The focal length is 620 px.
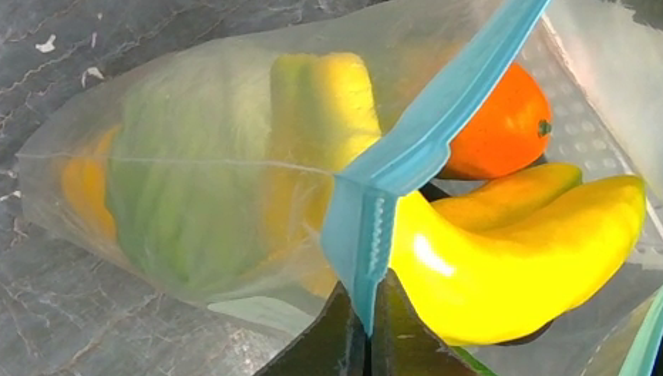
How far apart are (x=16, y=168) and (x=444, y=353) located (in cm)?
27.8

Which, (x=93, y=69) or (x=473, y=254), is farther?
(x=93, y=69)

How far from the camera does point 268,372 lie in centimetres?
8.5

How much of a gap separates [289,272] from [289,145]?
0.04 metres

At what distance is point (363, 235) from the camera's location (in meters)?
0.13

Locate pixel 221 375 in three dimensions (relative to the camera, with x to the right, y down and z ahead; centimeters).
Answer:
(-6.0, 10.4, 34.2)

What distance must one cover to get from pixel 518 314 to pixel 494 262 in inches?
0.69

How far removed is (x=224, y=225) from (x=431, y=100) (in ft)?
0.29

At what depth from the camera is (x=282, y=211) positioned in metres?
0.17

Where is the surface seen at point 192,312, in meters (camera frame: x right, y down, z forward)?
(-0.075, 0.068, 0.339)

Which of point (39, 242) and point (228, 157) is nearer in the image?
point (228, 157)

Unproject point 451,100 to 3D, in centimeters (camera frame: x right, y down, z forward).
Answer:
(2.6, -1.9, 13.2)

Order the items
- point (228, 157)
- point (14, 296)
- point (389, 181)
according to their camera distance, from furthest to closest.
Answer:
point (14, 296) > point (228, 157) > point (389, 181)

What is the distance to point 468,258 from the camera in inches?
6.52

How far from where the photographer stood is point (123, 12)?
338 millimetres

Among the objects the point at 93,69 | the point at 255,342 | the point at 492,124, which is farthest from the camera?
the point at 255,342

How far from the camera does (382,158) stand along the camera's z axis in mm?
130

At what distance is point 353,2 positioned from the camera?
40.1 cm

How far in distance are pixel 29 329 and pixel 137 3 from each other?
176 mm

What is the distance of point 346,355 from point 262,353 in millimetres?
275

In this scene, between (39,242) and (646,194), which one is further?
(39,242)

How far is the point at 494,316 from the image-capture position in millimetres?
170

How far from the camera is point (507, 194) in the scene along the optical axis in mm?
213
